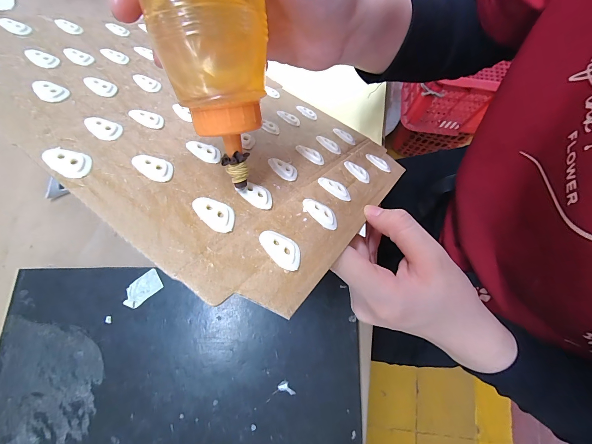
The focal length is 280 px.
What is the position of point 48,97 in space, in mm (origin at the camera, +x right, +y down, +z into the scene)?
(-154, -78, 176)

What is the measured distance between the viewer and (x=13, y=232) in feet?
0.926

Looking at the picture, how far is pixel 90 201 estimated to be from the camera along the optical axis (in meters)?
0.134

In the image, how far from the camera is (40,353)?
0.238 m

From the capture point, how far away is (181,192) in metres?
0.153

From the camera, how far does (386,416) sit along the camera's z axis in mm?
901

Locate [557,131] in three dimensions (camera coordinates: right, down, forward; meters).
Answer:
(0.213, -0.073, 0.230)

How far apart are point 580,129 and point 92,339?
1.373ft

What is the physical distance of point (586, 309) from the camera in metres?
0.204

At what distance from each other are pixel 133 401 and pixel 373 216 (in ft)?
0.793

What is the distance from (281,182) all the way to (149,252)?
91mm

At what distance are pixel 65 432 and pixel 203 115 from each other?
0.274 metres

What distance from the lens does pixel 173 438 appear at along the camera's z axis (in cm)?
22.4

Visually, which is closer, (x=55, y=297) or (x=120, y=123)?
(x=120, y=123)

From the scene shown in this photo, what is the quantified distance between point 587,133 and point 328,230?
20.0 centimetres

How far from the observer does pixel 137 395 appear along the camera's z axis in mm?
233

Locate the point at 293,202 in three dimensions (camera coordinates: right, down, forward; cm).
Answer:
(-0.2, -1.2, 17.6)

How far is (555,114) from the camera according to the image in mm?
232

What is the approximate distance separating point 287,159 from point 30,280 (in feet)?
0.839

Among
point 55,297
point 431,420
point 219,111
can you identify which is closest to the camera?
point 219,111

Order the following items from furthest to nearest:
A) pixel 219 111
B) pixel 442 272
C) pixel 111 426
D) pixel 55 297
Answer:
pixel 55 297 > pixel 111 426 > pixel 442 272 > pixel 219 111

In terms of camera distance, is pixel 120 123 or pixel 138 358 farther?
pixel 138 358
